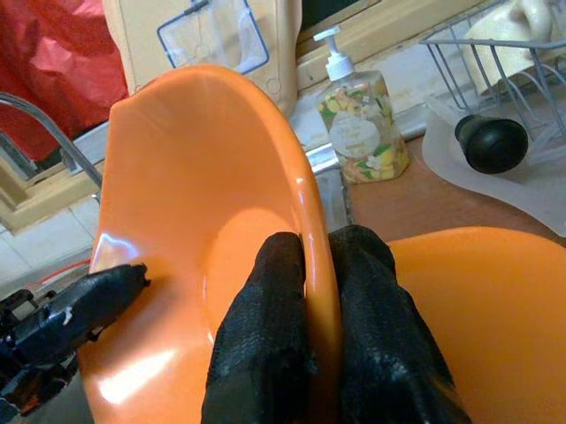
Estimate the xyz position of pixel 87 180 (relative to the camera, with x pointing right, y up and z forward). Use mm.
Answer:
(-362, 52, 659)

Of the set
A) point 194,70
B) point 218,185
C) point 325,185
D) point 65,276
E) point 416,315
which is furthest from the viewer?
point 65,276

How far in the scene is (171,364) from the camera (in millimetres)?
205

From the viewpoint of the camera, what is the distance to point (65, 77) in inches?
23.62

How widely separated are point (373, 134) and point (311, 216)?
354mm

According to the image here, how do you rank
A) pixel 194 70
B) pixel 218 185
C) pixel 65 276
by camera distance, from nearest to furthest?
pixel 194 70 < pixel 218 185 < pixel 65 276

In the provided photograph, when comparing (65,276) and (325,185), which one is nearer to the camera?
(325,185)

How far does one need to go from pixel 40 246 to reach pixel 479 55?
0.841m

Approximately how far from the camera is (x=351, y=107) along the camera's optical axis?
398mm

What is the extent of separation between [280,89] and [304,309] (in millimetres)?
486

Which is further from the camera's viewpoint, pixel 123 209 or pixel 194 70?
pixel 123 209

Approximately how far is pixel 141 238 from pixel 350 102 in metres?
0.277

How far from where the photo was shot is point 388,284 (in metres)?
0.066

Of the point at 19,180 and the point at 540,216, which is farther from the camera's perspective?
the point at 19,180

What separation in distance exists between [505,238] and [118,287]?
0.717ft

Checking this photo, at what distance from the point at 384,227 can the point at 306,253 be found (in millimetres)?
299

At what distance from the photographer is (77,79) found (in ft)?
1.968

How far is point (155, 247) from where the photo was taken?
21.9 centimetres

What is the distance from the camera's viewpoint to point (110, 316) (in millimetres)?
198

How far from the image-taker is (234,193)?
181 mm

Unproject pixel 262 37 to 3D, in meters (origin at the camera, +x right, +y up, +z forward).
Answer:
(-0.027, 0.222, 0.460)

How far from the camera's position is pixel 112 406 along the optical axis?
19.8cm

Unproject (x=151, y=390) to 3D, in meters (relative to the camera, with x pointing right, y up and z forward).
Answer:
(-0.074, -0.103, 0.199)
